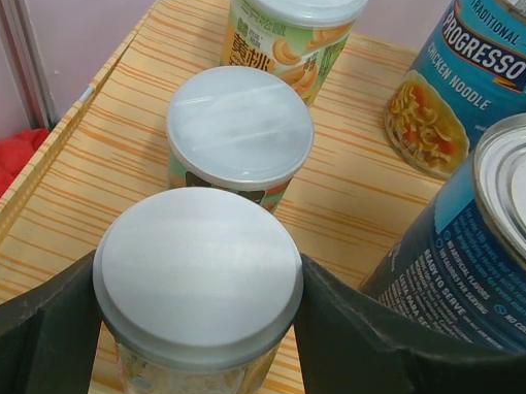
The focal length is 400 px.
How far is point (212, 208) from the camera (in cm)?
13.1
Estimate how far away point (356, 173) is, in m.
0.252
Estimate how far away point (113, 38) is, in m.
0.501
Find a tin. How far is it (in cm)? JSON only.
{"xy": [456, 274], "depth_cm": 12.9}
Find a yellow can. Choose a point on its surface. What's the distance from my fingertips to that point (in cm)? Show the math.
Where the fingertips would meet: pixel (196, 263), depth ~ 14.9 cm
Yellow can: pixel (296, 8), depth ~ 20.5 cm
Ahead = object depth - fingertip depth = 20.5 - 14.9 = 5.6 cm
Right of the fingertips ~ 5.0 cm
Down from the fingertips ~ -12.4 cm
Straight-line distance = sqrt(ahead**2 + right**2 + down**2) = sqrt(5.6**2 + 5.0**2 + (-12.4)**2) = 14.5 cm
